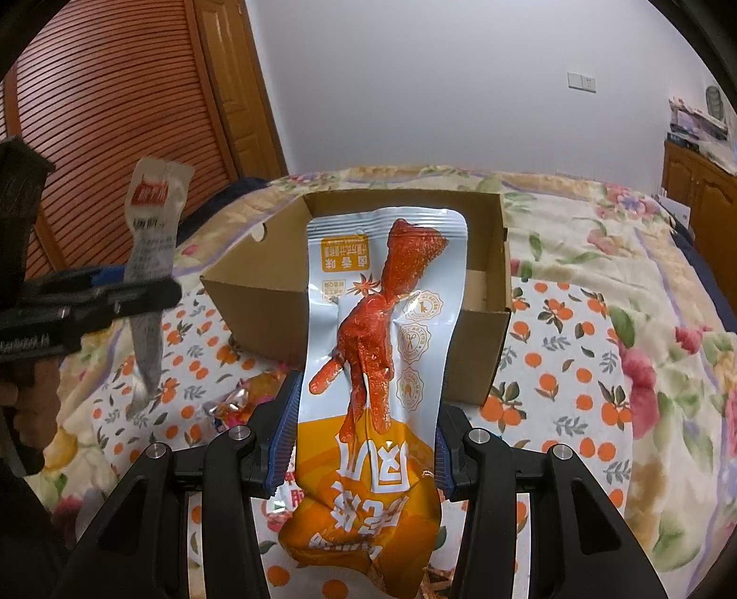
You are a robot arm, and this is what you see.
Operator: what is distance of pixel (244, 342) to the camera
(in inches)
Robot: 13.3 inches.
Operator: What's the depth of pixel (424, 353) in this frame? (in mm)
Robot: 97 millimetres.
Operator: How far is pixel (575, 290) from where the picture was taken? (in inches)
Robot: 13.6 inches.
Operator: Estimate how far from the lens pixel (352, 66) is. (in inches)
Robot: 52.0 inches.
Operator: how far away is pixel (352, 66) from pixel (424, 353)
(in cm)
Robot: 186.6 centimetres.
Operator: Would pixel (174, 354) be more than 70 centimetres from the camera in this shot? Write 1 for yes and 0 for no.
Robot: 0
